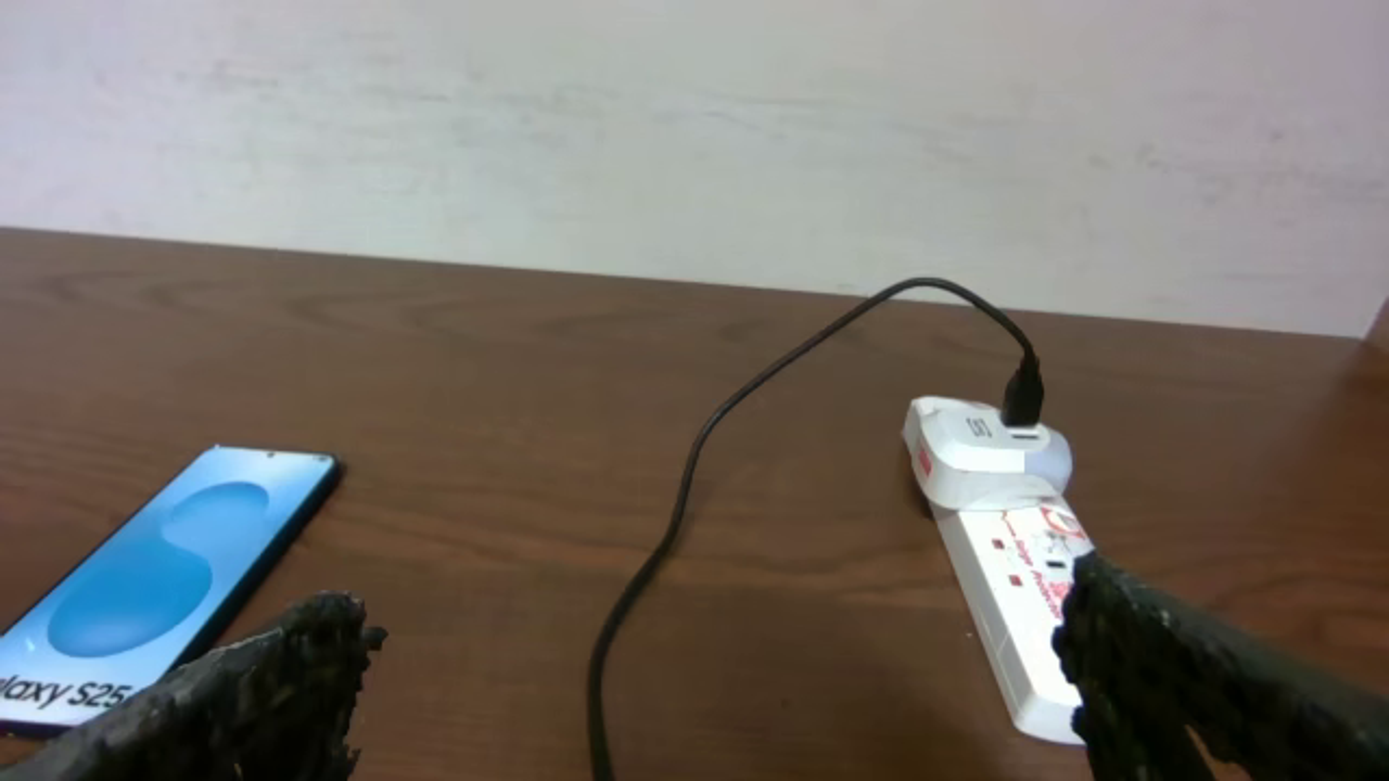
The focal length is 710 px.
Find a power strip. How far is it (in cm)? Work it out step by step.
Pixel: (990, 467)
Edges: (961, 586), (1086, 536)
Size in the image = sqrt((1086 - 961)**2 + (586 - 536)**2) = 135 px
Actual size ~ 6.0 cm
Distance from the camera = focal length * actual size / size in the image = 710 * 6.0 / 135 = 31.6 cm
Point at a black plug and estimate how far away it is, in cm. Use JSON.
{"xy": [1025, 391], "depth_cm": 35.9}
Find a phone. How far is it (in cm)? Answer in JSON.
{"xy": [137, 610], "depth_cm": 27.8}
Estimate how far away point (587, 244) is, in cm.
61.0
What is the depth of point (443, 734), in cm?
25.2
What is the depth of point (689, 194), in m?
0.58
